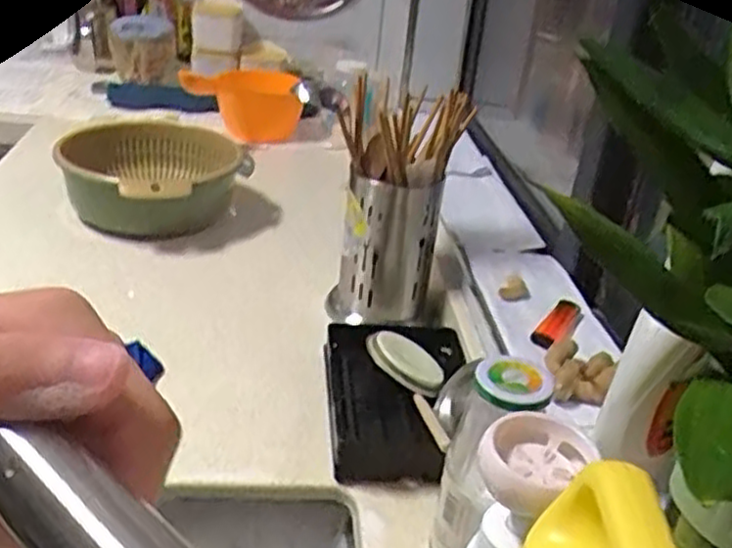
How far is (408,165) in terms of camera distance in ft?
2.54

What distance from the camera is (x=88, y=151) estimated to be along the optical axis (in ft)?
3.11

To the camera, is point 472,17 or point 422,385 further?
point 472,17

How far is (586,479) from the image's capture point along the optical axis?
322 millimetres

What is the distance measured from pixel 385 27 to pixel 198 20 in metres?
0.37

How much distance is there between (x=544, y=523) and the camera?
1.105ft

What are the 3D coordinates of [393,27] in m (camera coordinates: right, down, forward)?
(0.054, -0.479, 1.472)

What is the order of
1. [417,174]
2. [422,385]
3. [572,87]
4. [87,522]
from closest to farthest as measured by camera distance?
[87,522] < [422,385] < [417,174] < [572,87]

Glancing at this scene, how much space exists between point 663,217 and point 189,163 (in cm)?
69.3

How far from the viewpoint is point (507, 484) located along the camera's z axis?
0.39 metres

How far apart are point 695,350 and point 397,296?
422mm

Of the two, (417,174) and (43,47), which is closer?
(417,174)

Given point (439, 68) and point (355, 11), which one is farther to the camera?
point (355, 11)

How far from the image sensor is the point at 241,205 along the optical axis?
101.1 centimetres

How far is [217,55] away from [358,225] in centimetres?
85.5

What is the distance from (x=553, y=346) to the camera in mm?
649

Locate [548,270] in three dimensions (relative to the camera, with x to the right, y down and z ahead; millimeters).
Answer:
(193, -4, 799)

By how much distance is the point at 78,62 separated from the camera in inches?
63.01

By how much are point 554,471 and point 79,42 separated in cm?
143.6

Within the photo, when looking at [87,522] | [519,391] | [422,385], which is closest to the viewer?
[87,522]

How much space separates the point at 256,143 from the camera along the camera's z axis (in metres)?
1.27

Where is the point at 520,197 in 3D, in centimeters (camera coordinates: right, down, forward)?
(19.3, -9.6, 94.6)

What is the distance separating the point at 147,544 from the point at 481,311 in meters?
0.60
